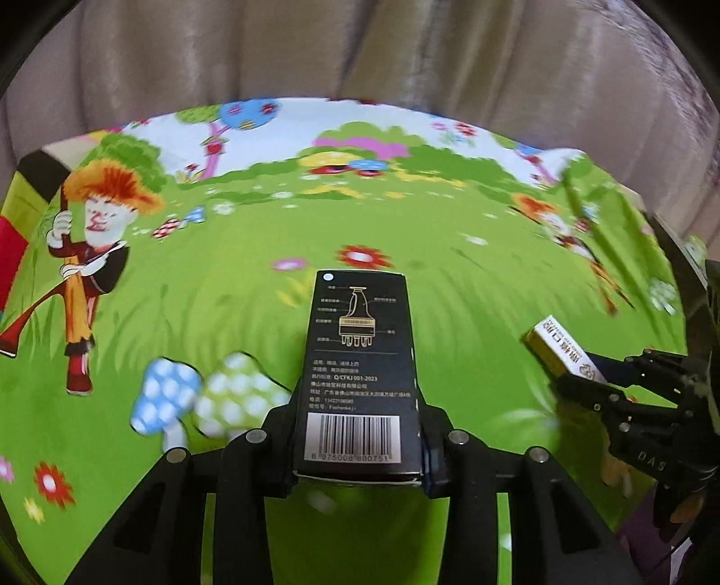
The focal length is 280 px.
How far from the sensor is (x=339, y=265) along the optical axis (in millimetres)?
207

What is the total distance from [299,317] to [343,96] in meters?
0.415

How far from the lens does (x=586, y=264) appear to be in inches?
10.89

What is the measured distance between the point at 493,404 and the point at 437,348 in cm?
5.2

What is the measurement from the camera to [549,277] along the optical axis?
0.785 feet

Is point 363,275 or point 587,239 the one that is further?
point 587,239

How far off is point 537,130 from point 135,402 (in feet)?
2.552

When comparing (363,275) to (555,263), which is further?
(555,263)

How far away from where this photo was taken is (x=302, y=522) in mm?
99

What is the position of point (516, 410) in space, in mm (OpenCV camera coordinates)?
(103, 64, 147)

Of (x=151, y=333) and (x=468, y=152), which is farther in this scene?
(x=468, y=152)

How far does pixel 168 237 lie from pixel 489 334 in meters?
0.283

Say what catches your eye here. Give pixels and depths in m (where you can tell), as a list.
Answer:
- beige curtain [360, 49]
- white box [564, 348]: 0.157 m
- black box [360, 360]: 0.091 m
- green cartoon sheet [252, 279]: 0.189 m

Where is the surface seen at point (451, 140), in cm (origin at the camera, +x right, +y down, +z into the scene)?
(17.6, -31.3, 41.7)

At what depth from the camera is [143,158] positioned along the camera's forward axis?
228 millimetres

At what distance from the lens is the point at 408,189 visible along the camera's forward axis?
30.7 centimetres

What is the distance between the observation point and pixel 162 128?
0.282 meters

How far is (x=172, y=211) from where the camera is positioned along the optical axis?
0.238 meters
